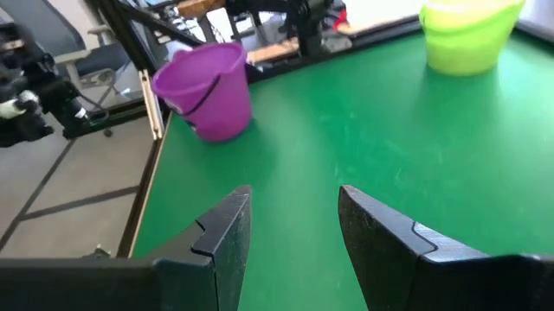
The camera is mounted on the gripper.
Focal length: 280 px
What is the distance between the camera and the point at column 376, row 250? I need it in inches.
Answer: 3.0in
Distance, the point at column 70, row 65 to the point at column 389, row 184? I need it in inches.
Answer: 107.0in
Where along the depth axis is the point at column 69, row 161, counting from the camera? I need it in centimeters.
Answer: 244.4cm
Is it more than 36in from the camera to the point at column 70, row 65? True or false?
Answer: True
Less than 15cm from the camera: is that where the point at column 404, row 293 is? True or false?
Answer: True
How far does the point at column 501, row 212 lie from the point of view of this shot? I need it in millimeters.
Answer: 299mm
